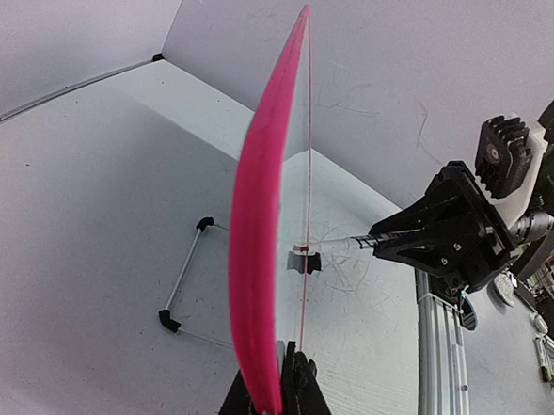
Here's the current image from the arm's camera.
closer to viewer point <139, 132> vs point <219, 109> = point <139, 132>
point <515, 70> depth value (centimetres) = 52.7
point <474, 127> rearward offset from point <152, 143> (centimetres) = 15.4
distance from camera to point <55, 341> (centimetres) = 22.2
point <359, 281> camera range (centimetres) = 48.2
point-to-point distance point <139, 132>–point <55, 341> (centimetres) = 34.8
